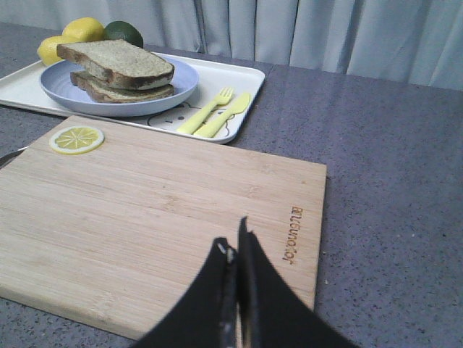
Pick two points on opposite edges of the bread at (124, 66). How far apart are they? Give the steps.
Physical size: about 14.5 cm
Edge pixels: (70, 43), (164, 84)
Size in pixels = sqrt((164 - 70)^2 + (84 - 43)^2) = 103 px
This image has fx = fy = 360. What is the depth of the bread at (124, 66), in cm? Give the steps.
Distance from the camera = focal length * physical size / size in pixels = 360 * 14.5 / 103 = 50.7 cm
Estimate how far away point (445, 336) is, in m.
0.27
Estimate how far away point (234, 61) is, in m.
0.72
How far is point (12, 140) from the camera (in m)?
0.44
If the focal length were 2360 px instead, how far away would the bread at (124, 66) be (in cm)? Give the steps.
Distance from the camera = focal length * physical size / size in pixels = 2360 * 14.5 / 103 = 332.2 cm
